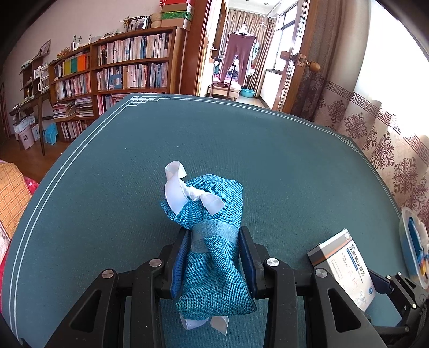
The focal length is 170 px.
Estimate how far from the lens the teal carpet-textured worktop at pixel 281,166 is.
About 23.8 centimetres.
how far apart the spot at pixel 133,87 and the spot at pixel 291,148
About 135.5 centimetres.
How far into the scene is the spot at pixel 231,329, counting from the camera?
About 9.1 centimetres.
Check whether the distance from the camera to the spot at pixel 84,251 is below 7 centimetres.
No.
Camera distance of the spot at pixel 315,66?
About 46.5 centimetres.
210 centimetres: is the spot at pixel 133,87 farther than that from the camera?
No.
